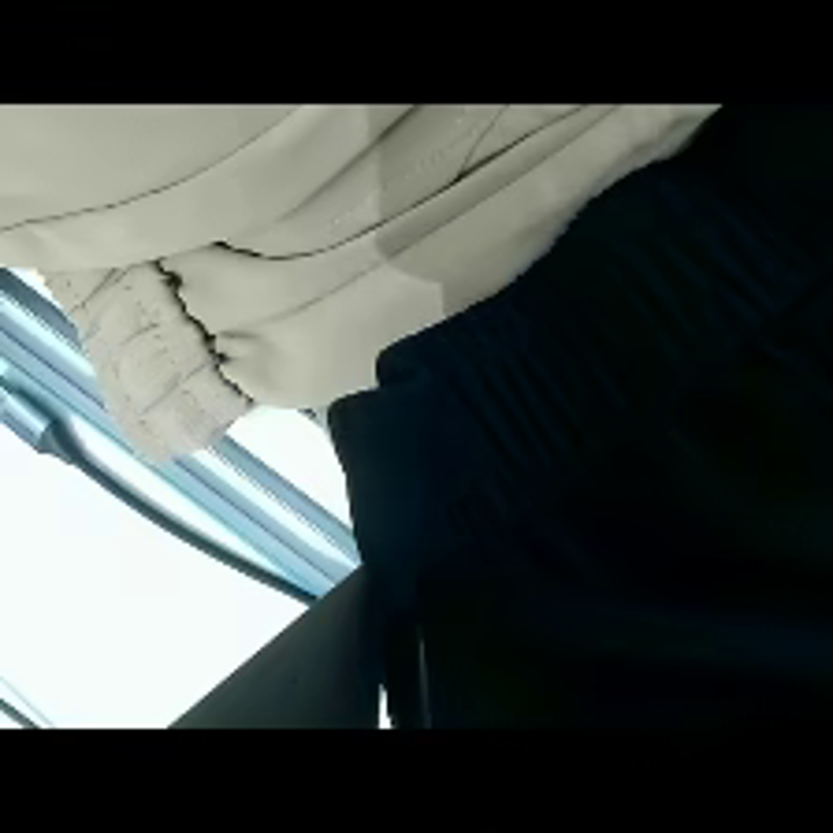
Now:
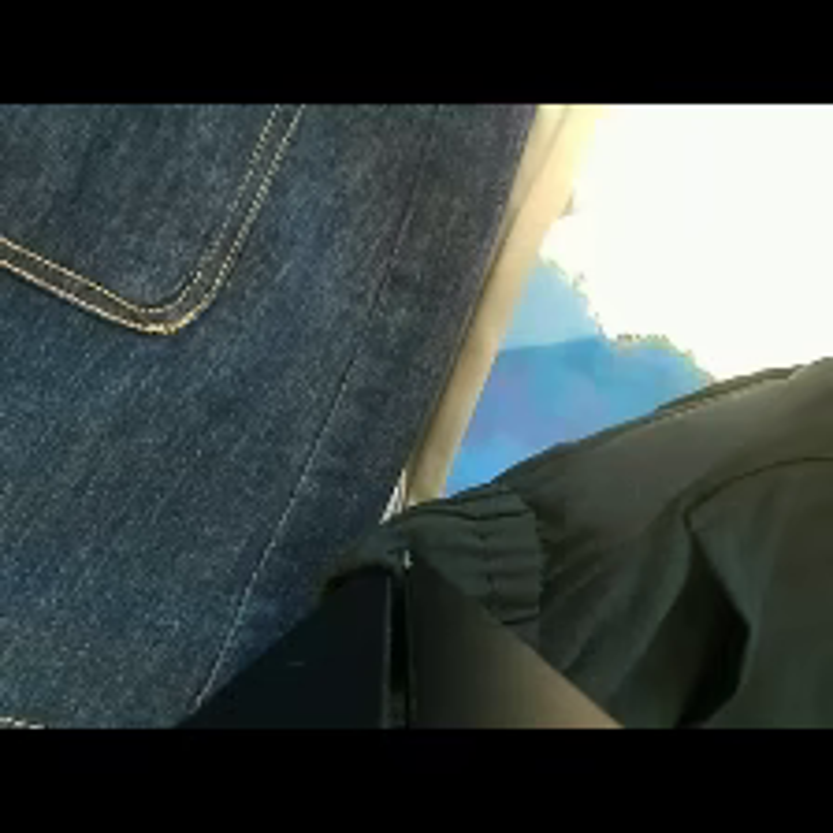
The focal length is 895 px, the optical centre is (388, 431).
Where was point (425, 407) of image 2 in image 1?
out of view
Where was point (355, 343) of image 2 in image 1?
out of view
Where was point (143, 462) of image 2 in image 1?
out of view
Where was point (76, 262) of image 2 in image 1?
out of view
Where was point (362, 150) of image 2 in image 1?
out of view
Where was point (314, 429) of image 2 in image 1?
out of view
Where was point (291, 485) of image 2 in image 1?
out of view
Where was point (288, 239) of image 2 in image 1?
out of view
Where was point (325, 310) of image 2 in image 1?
out of view
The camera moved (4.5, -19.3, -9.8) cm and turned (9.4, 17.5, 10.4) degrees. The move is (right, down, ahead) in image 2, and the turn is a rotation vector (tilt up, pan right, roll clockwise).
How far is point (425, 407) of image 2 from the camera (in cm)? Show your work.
In image 1: out of view, so can't triangulate
Depth by eye ≈ 30.3 cm
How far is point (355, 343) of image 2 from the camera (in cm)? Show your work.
In image 1: out of view, so can't triangulate
Depth by eye ≈ 28.9 cm
